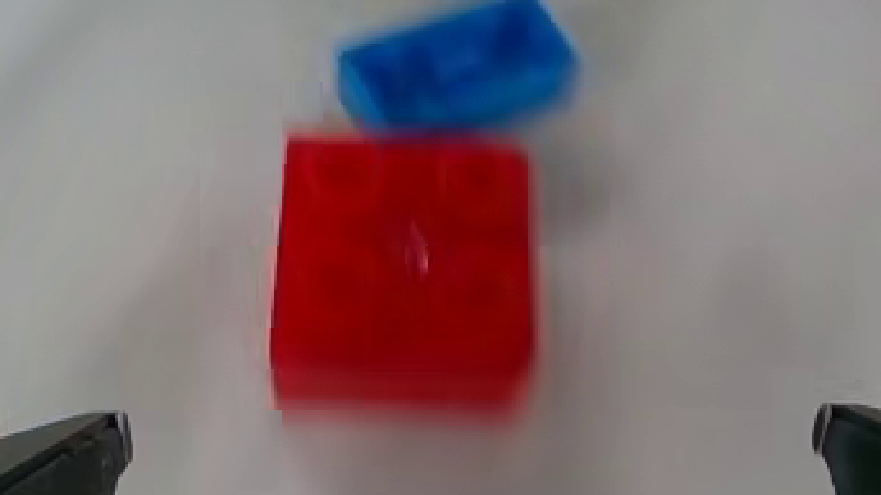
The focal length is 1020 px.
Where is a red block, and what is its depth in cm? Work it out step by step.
Location: (403, 260)
Endpoints: (403, 142), (403, 403)
Size in pixels = 403 - 142 = 261 px
Actual size ≈ 3.5 cm
Depth = focal length × actual size / size in pixels = 1020 × 3.5 / 261 = 13.7 cm
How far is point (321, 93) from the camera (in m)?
0.166
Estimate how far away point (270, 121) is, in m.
0.163
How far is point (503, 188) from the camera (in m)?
0.137
